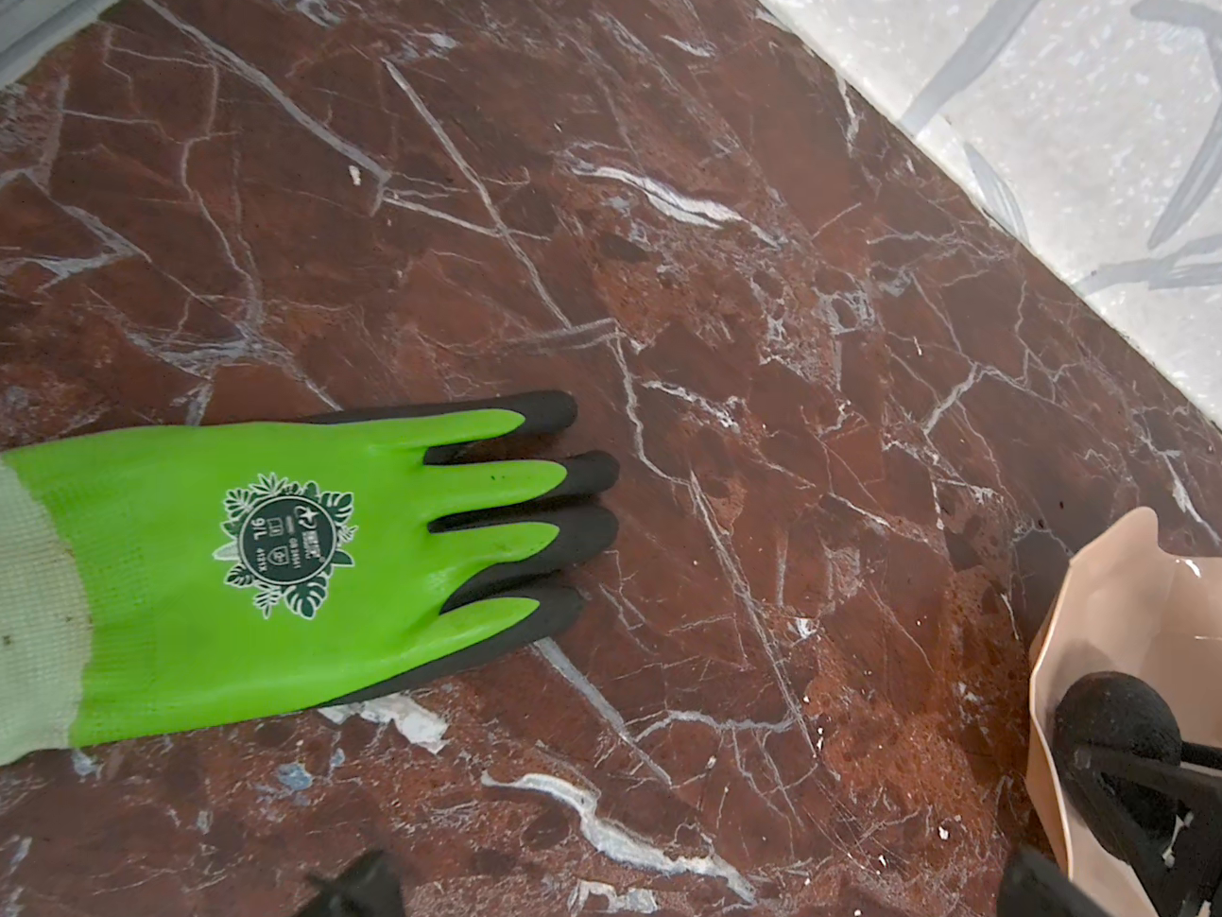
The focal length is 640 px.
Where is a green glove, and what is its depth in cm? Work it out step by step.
Location: (125, 583)
Endpoints: (161, 427), (223, 722)
Span in pixels = √((223 - 161)² + (722 - 427)²) = 301 px
Physical span ≈ 9.1 cm
Distance from the camera = focal length · physical span / span in pixels = 640 · 9.1 / 301 = 19.3 cm
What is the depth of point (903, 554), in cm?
36.5
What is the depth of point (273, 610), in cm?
21.1
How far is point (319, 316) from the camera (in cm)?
25.5
